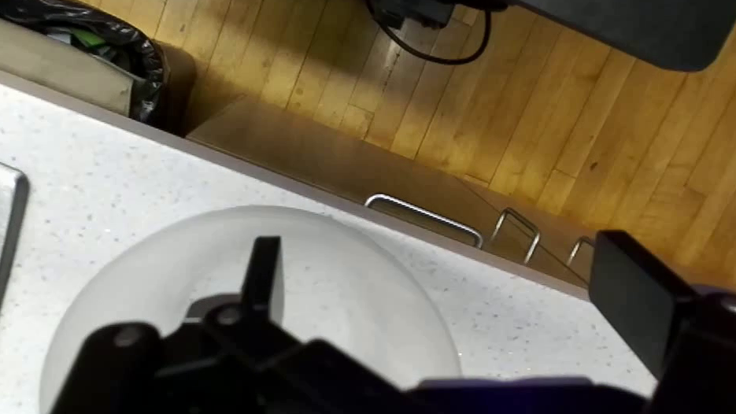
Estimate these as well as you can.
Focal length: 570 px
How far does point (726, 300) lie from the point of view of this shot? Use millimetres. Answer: 116
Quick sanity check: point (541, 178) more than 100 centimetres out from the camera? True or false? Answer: true
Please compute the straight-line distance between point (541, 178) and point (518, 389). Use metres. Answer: 1.258
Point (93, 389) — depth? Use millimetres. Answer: 91
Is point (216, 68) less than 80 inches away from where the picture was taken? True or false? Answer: true
